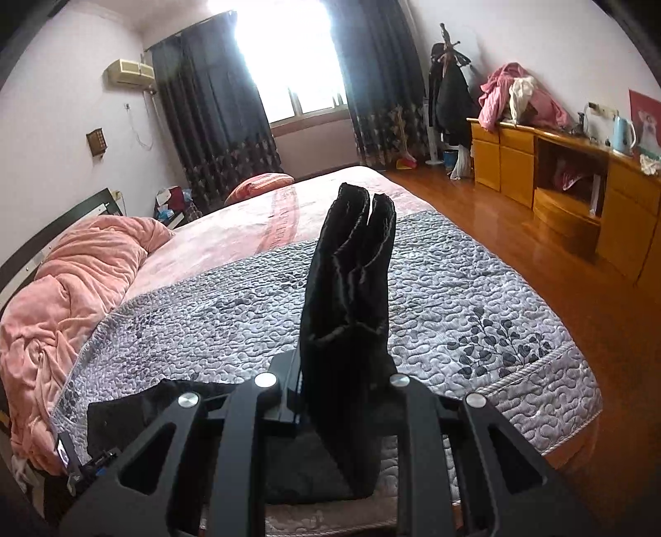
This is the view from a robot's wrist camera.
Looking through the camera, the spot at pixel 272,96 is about 2.60 meters away.
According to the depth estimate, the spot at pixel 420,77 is 2.50 meters from the camera.
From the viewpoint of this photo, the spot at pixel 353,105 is 2.65 meters away.
